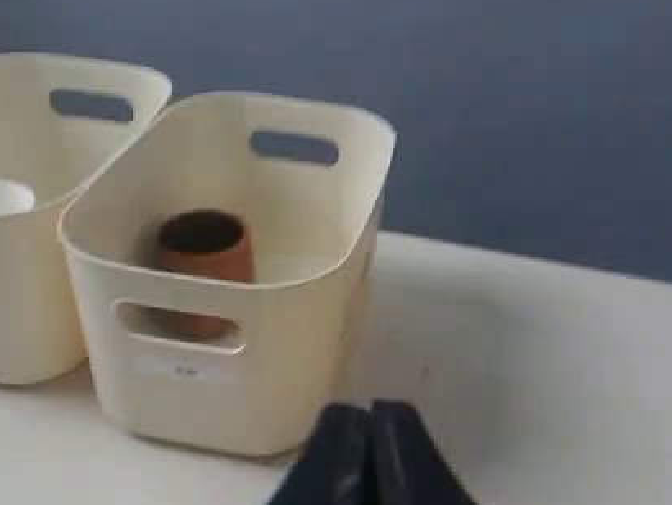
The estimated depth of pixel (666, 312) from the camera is 0.67 meters.
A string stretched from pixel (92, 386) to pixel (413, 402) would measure 0.23 meters.
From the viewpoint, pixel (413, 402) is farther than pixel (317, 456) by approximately 0.48 meters.
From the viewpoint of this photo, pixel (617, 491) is 0.51 meters away.
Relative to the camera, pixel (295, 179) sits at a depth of 0.67 meters.
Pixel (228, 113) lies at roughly 0.65 meters from the camera.
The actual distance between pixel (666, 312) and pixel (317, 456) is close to 0.64 meters.
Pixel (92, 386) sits 0.58 meters from the camera.
